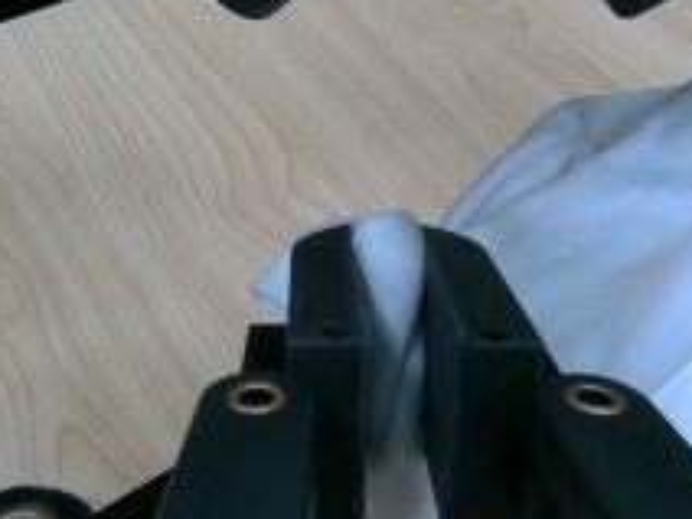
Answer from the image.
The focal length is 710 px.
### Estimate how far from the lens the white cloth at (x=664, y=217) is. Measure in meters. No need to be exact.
Maybe 0.11m.

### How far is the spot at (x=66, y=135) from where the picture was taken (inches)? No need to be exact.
Maybe 13in.

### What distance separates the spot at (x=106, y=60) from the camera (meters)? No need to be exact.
About 0.35m.

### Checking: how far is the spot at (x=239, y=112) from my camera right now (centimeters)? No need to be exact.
Roughly 33cm.

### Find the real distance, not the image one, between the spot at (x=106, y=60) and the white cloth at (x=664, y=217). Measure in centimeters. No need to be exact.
approx 31cm

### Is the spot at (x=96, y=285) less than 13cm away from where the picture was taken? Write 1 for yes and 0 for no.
0

